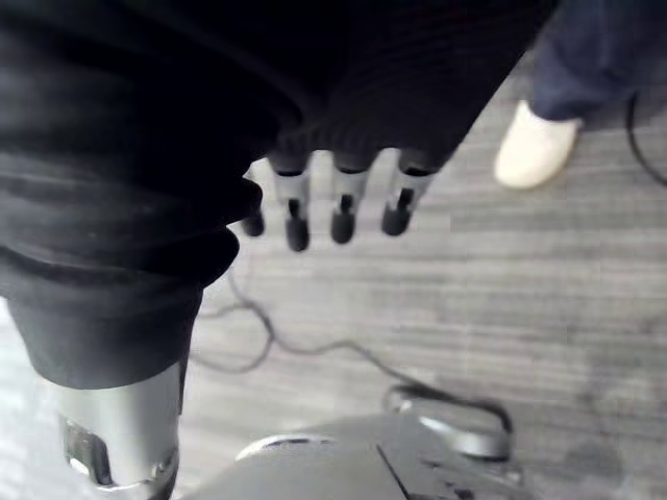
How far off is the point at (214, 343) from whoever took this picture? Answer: 693 millimeters
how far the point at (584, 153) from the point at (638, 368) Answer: 346 millimeters
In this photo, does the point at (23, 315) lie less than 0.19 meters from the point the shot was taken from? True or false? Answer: true
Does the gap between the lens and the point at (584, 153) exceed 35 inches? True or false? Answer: false
